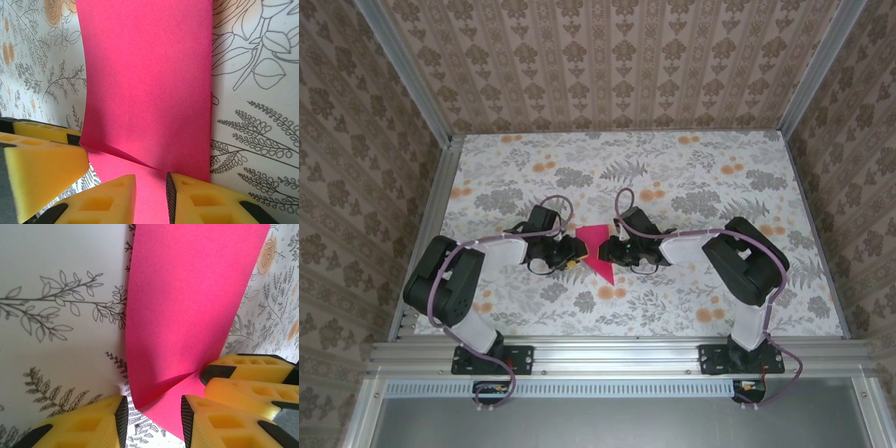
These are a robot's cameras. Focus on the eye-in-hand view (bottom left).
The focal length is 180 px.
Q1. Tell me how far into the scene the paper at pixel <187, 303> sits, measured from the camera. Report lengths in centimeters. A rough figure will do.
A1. 10cm

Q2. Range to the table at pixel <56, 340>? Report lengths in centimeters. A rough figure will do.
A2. 6cm

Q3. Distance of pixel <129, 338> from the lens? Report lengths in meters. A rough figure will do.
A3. 0.08m

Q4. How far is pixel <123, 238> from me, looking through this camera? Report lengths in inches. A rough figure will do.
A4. 3in

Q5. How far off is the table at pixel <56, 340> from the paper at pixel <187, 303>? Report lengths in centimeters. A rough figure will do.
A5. 7cm

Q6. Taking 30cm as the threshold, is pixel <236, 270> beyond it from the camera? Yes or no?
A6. no

